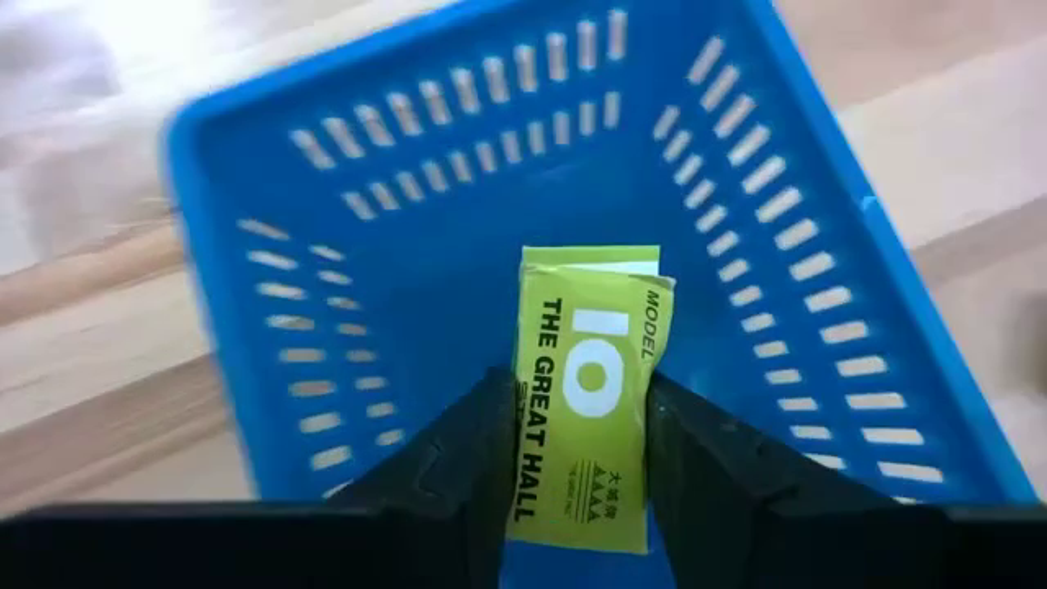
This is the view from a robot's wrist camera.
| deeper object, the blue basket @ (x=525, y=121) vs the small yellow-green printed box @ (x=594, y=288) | The blue basket. |
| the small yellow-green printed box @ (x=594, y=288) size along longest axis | 5.7 centimetres. |
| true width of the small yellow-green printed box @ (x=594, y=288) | 2.2 centimetres. |
